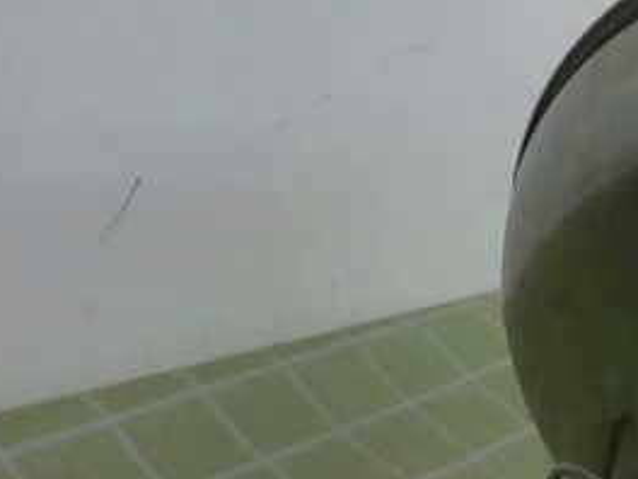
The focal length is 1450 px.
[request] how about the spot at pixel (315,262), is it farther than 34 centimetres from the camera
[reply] Yep.
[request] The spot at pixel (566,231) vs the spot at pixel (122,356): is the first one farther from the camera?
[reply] Nope.
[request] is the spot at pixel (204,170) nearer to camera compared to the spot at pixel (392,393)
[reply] Yep.
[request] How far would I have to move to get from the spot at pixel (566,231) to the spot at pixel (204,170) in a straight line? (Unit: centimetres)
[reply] About 24.6 centimetres, straight-line.
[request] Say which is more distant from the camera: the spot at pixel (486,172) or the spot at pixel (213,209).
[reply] The spot at pixel (486,172) is further away.
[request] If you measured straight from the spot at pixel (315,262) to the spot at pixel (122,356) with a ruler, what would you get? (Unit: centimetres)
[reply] Close to 10.0 centimetres.
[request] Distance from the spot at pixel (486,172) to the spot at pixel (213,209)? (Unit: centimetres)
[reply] Somewhere around 16.7 centimetres.
